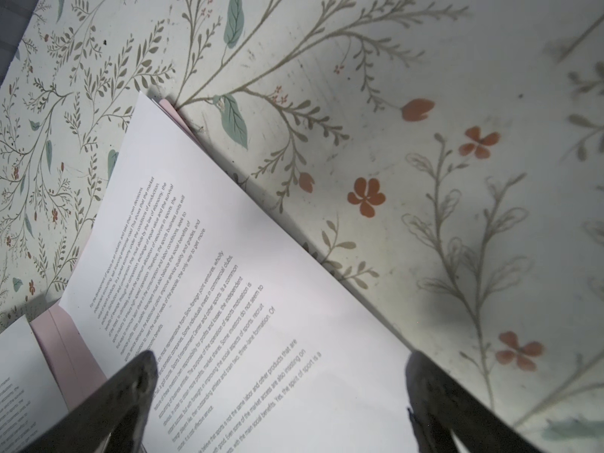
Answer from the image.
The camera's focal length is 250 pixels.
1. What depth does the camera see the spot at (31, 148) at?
0.263 meters
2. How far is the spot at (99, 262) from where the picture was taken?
0.218 meters
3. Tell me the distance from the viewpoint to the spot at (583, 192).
0.093 meters
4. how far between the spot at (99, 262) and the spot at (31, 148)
0.174 meters
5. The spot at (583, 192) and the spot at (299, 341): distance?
0.128 meters
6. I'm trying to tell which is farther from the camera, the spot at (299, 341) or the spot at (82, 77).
the spot at (82, 77)
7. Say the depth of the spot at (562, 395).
0.099 meters
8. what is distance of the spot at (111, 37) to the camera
0.192 meters
